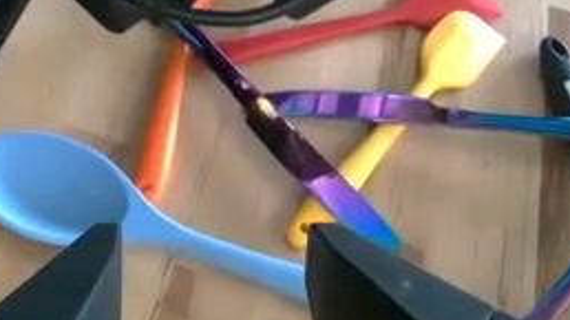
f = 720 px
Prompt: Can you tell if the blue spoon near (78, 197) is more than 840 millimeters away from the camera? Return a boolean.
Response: False

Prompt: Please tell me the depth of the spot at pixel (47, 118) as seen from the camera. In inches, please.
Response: 14.9 inches

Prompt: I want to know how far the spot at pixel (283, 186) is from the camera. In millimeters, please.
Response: 390 millimeters

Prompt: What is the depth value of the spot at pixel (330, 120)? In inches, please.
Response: 16.5 inches

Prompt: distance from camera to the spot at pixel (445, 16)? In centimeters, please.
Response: 47.4 centimeters

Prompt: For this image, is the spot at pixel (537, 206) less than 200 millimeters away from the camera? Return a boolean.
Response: False

